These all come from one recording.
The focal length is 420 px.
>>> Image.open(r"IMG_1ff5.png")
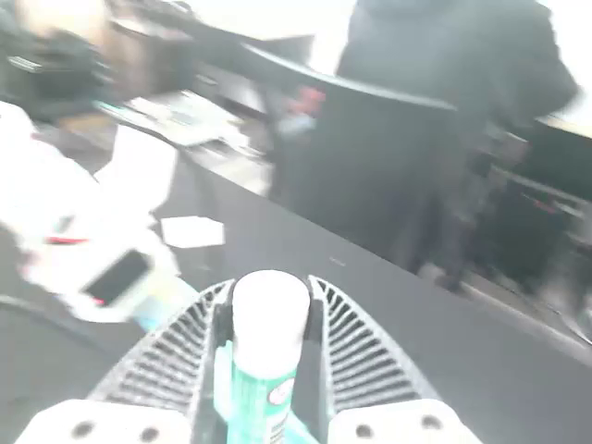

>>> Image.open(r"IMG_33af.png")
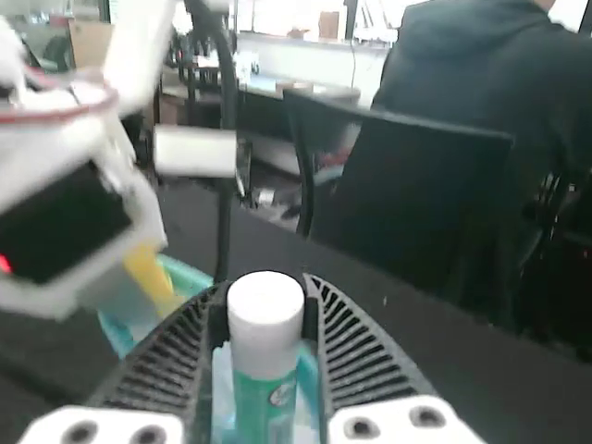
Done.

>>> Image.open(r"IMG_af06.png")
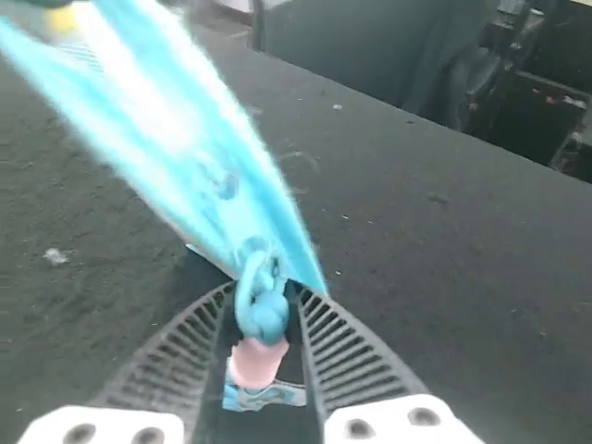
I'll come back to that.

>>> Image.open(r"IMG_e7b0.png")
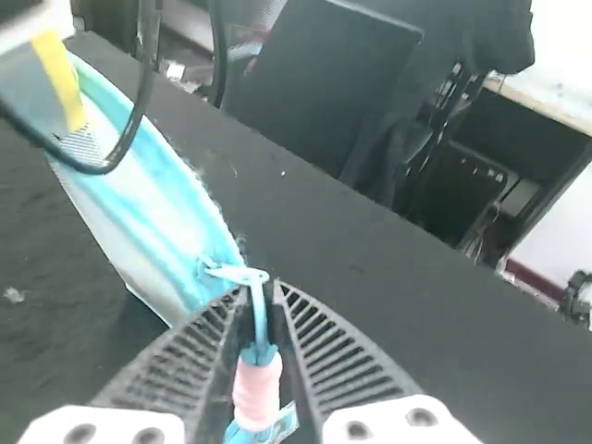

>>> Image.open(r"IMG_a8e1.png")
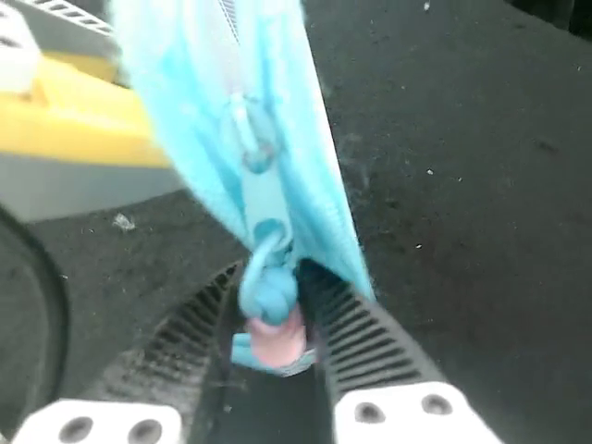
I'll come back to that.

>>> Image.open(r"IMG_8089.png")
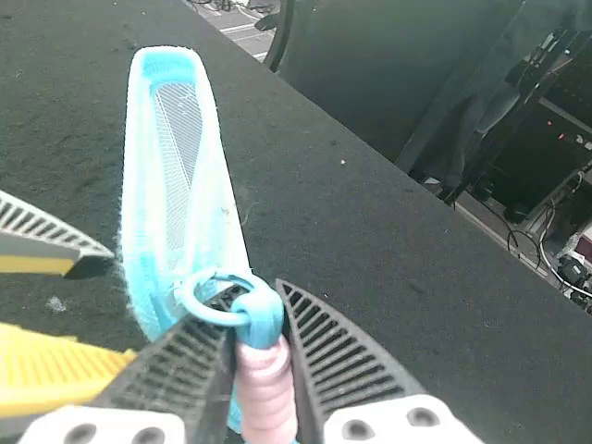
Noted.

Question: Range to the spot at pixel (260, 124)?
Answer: The spot at pixel (260, 124) sits about 47.6 centimeters away.

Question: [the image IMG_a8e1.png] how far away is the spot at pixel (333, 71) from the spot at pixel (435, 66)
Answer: About 8.6 centimeters.

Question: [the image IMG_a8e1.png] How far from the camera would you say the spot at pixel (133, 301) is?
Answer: 25.0 centimeters, roughly.

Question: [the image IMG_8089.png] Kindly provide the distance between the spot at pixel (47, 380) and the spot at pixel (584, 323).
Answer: I get 46.8 centimeters.

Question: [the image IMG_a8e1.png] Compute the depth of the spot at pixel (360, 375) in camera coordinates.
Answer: Its depth is about 8.6 centimeters.

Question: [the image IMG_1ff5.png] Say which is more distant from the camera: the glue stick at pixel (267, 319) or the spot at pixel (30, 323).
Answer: Farther: the spot at pixel (30, 323)

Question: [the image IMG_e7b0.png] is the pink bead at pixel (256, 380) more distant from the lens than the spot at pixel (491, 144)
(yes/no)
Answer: no

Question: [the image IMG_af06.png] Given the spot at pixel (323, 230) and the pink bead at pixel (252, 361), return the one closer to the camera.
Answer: The pink bead at pixel (252, 361) is the nearer one.

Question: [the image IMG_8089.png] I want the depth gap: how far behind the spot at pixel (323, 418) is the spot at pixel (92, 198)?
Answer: By about 28.6 centimeters.

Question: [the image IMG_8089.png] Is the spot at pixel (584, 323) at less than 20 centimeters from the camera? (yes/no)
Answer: no

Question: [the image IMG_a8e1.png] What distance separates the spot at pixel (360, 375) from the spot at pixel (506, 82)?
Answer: 33.7 centimeters

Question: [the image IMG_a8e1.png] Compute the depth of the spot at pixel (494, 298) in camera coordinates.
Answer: That's 25.4 centimeters.

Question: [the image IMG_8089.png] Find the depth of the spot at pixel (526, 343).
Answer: It's 38.2 centimeters away.

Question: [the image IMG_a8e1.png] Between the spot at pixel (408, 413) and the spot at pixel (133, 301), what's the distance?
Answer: 20.9 centimeters

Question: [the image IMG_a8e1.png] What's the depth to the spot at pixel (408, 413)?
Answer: About 7.5 centimeters.

